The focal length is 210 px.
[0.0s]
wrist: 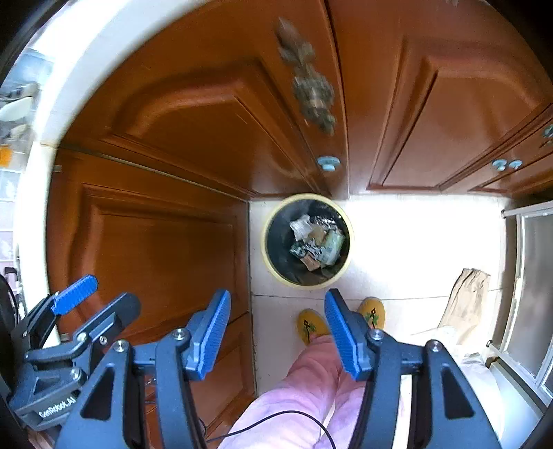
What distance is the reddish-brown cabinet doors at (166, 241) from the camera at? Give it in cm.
41.8
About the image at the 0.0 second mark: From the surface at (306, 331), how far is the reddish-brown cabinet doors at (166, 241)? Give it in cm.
56.3
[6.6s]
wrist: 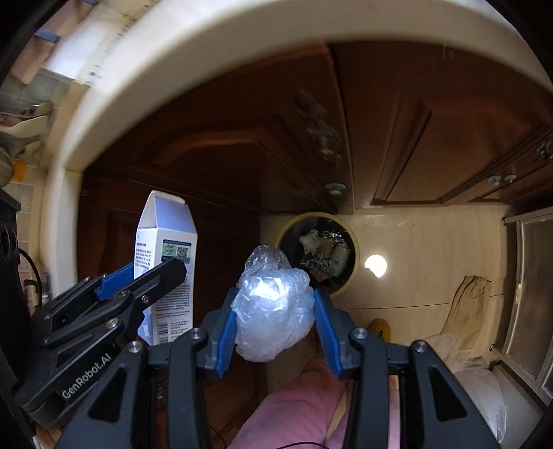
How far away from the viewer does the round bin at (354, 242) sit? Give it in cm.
52.1
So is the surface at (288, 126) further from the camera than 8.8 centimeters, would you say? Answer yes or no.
yes
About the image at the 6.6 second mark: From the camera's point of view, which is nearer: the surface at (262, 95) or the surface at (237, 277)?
surface at (262, 95)
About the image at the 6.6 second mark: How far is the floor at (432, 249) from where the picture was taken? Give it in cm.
63.4
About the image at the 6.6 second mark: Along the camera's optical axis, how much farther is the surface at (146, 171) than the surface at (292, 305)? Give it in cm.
18.6
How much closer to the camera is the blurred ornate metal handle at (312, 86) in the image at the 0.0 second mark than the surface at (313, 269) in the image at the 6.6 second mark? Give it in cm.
58.3
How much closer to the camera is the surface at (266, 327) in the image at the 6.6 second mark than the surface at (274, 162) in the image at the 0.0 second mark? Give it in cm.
27.2
